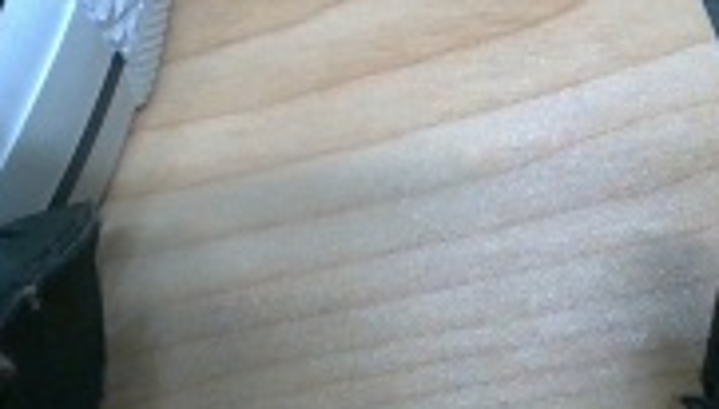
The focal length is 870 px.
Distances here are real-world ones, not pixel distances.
* **the spot at (617, 25) to the spot at (462, 1) dist:** 23mm
* **camera range to the spot at (705, 291):** 112mm
* **straight-line distance the spot at (629, 105) to the spot at (311, 144):** 46mm
* **viewer distance to the spot at (311, 144):** 120mm
* **d(the spot at (264, 375), the spot at (498, 45)):** 61mm
* **more distant: the spot at (629, 105) or the spot at (264, 375):** the spot at (629, 105)
* **estimated depth of the spot at (462, 1):** 134mm
* **the spot at (498, 45) z distance from camera:** 130mm
